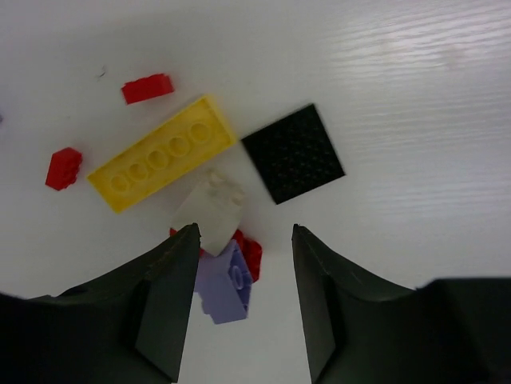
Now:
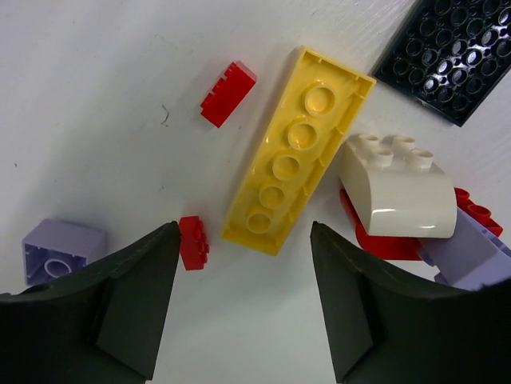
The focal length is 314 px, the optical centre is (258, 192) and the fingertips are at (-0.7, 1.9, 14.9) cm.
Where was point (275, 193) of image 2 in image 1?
[141, 171]
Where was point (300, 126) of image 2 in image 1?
[180, 139]
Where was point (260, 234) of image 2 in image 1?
[115, 192]
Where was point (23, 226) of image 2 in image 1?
out of view
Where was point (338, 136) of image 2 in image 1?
[200, 160]
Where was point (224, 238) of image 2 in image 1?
[88, 180]
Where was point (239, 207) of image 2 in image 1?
[112, 165]
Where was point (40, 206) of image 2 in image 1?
out of view
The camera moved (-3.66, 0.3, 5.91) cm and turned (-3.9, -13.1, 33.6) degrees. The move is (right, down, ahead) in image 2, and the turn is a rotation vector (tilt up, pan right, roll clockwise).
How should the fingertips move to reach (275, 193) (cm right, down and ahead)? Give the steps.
Match in image 1: (141, 171)
Lens distortion: small
With the camera's turn undone = (141, 171) rotated by (3.9, 13.1, -33.6) degrees = (215, 197)
Disparity in x = 215 - 275 = -60 px
Pixels from centre = 215 - 258 = -43 px
Depth = (focal length * move right - pixels from centre * move ahead) / disparity = (314 * (-3.66) - (-43) * 5.91) / (-60) = (-1149.24 - (-254.13)) / (-60) = -895.11 / (-60) = 14.9 cm
Right of the camera = (x - centre x) * depth / focal length = (275 - 258) * 14.9 / 314 = 0.8 cm
Down from the camera = (y - centre y) * depth / focal length = (193 - 192) * 14.9 / 314 = 0.0 cm
Offset = (right, down, depth) - fingertips = (0.8, 0.0, 14.9) - (-0.7, 1.9, 14.9) = (1.5, -1.9, 0.0) cm
Is that point where the fingertips would close? maybe
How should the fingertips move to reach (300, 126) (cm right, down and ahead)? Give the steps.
Match in image 1: (180, 139)
Lens distortion: small
With the camera's turn undone = (180, 139) rotated by (3.9, 13.1, -33.6) degrees = (227, 151)
Disparity in x = 227 - 300 = -73 px
Pixels from centre = 227 - 258 = -31 px
Depth = (focal length * move right - pixels from centre * move ahead) / disparity = (314 * (-3.66) - (-31) * 5.91) / (-73) = (-1149.24 - (-183.21)) / (-73) = -966.03 / (-73) = 13.2 cm
Right of the camera = (x - centre x) * depth / focal length = (300 - 258) * 13.2 / 314 = 1.8 cm
Down from the camera = (y - centre y) * depth / focal length = (126 - 192) * 13.2 / 314 = -2.8 cm
Offset = (right, down, depth) - fingertips = (1.8, -2.8, 13.2) - (-0.7, 1.9, 14.9) = (2.5, -4.7, -1.7) cm
Is that point where the fingertips would close? no
